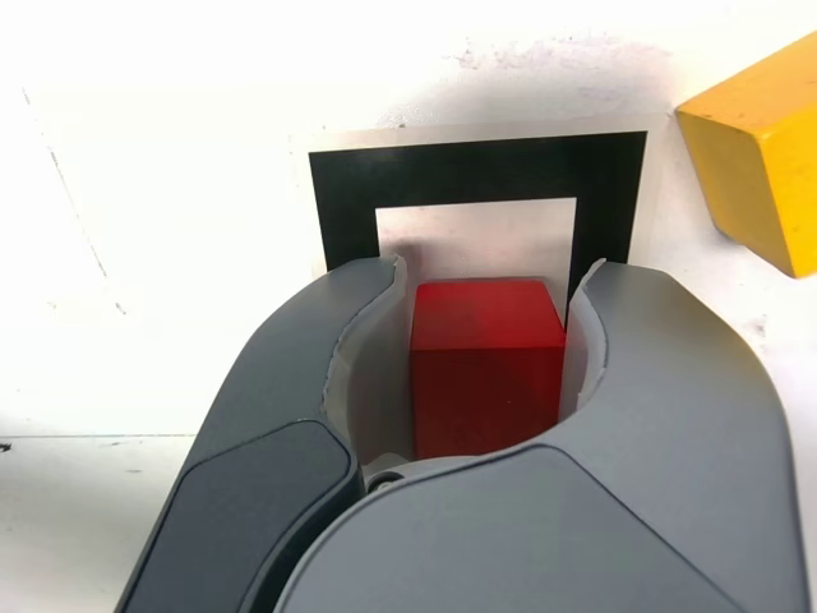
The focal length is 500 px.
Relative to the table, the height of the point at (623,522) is 112 millimeters.
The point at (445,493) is 108 millimeters above the table.
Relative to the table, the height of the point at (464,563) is 116 millimeters.
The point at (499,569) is 117 millimeters above the table.
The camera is 149 millimeters above the table.
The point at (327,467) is 100 millimeters above the table.
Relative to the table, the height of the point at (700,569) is 117 millimeters.
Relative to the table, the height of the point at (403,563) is 116 millimeters.
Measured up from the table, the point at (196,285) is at 0 millimeters.
